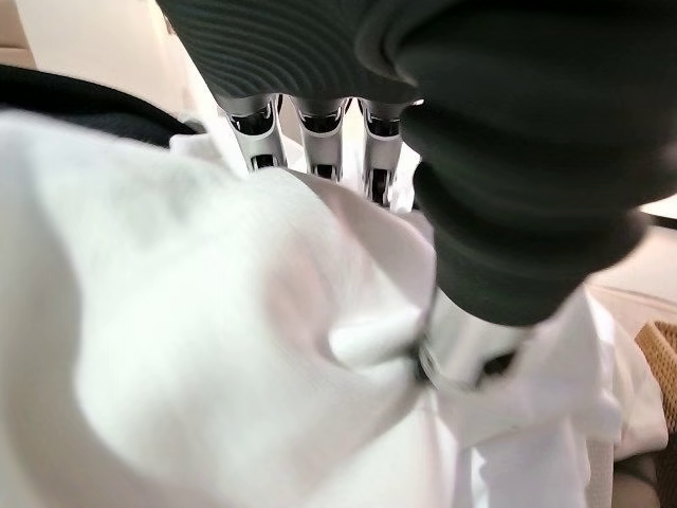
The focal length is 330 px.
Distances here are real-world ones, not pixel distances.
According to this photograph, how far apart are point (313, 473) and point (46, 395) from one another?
0.258ft

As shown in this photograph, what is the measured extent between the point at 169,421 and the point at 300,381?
3.7cm

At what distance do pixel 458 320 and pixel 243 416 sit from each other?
6.4 centimetres

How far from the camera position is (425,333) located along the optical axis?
3.60 inches

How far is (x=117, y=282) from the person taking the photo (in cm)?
9.6

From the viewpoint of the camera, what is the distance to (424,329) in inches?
3.58

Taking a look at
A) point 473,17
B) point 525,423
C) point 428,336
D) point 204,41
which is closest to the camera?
point 473,17

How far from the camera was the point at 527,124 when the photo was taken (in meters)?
0.04

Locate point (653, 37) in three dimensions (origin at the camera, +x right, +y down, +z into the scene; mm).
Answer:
(32, -25, 33)

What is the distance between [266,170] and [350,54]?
2.02 inches

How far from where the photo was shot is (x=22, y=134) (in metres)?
0.10

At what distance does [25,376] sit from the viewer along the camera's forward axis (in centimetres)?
9.2

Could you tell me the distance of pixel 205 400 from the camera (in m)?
0.09

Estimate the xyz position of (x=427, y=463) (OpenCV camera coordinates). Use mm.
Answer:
(24, 56, 97)

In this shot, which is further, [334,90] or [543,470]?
[543,470]

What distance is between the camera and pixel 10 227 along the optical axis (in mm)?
95

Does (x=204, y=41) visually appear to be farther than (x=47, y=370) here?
No

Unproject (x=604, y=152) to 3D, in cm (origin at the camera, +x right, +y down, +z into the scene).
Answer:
(3.1, -1.5, 4.0)

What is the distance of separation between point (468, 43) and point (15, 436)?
13.3cm

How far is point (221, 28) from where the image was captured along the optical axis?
0.178 feet

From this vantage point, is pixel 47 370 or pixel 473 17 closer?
pixel 473 17

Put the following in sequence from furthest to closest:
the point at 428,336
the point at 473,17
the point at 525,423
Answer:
the point at 525,423 > the point at 428,336 > the point at 473,17

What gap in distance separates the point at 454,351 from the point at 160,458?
85mm
